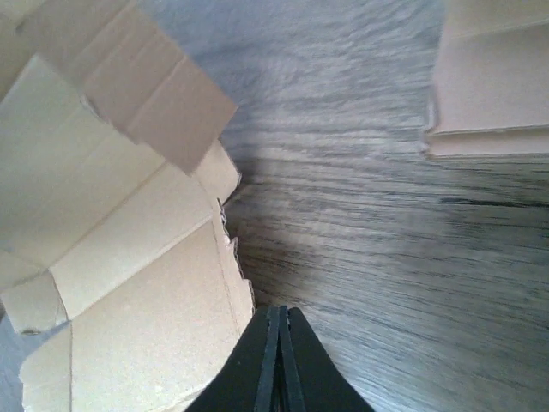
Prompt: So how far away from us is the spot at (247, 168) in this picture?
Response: Approx. 20.2 centimetres.

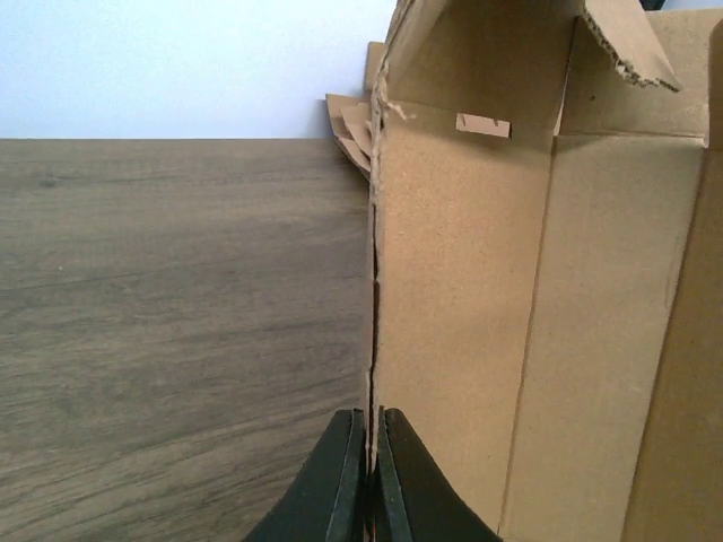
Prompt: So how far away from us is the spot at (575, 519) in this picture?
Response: Approx. 17.6 centimetres.

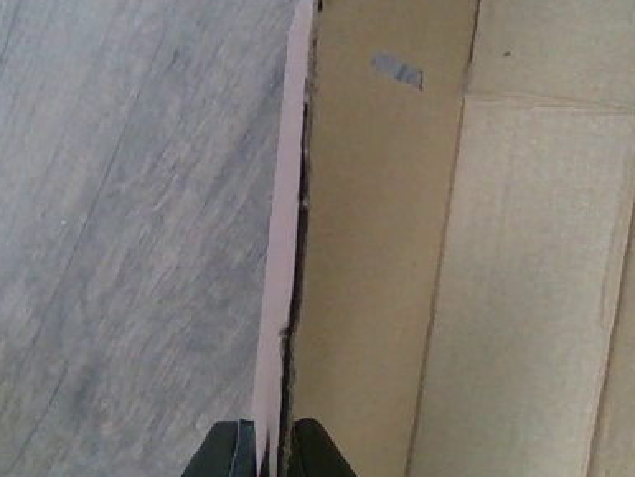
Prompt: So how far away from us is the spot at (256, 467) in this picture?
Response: Approx. 8.0 centimetres.

